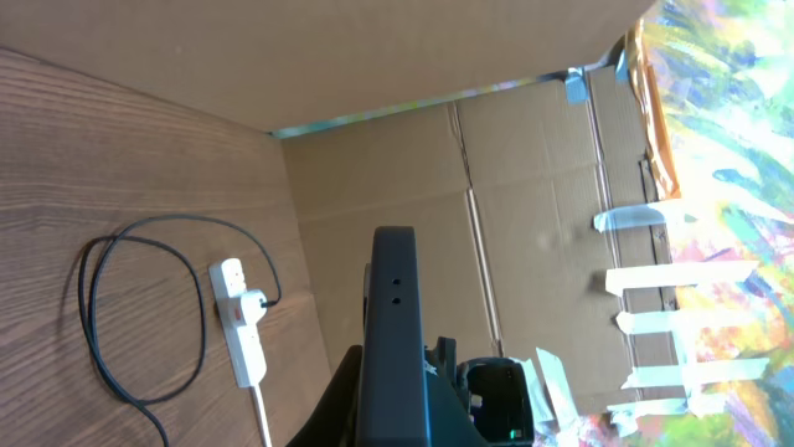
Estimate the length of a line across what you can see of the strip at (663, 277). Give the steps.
Actual size ≈ 33.0 cm
Endpoints: (605, 283), (753, 268)
Apparent size = sqrt((753 - 605)^2 + (283 - 268)^2) = 149 px
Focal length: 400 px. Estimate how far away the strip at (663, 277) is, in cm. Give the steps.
Depth = focal length * actual size / apparent size = 400 * 33.0 / 149 = 88.6 cm
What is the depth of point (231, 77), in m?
0.575
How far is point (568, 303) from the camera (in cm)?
95.3
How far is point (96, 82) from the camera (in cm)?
48.4
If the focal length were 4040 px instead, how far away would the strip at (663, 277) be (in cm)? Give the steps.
Depth = focal length * actual size / apparent size = 4040 * 33.0 / 149 = 894.8 cm
